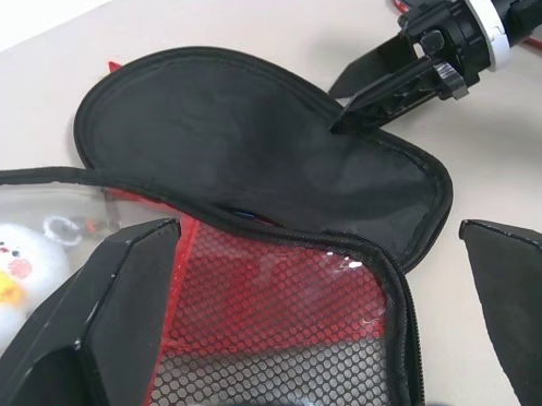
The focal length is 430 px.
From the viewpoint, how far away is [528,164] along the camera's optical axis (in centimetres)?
29.0

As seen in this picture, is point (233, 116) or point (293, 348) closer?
point (293, 348)

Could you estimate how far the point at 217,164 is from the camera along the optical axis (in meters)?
0.269

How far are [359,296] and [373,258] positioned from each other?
21mm

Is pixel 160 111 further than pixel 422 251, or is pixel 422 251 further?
pixel 160 111

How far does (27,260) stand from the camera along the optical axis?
0.702 ft

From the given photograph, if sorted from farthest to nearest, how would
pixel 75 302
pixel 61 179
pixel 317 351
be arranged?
pixel 61 179 → pixel 317 351 → pixel 75 302

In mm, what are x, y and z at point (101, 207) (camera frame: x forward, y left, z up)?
(255, 99, -3)

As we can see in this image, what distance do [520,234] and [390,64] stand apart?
247 mm

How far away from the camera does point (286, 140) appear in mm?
295

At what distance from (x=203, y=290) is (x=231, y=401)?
52mm

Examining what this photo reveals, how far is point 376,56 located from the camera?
0.310m

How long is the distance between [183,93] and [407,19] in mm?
166

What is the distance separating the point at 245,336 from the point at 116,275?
127 mm

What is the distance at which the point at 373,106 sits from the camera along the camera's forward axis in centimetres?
27.8

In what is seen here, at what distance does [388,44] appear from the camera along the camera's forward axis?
0.992 ft

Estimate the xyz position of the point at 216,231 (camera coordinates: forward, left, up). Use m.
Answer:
(0.224, 0.028, -0.015)

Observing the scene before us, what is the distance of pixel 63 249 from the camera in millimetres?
232

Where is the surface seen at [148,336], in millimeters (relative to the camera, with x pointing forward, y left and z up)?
(81, 23, -25)

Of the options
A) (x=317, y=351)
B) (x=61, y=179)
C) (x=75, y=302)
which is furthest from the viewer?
(x=61, y=179)

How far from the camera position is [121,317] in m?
0.069

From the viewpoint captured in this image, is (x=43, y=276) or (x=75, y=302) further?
(x=43, y=276)

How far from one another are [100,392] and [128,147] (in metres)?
0.235
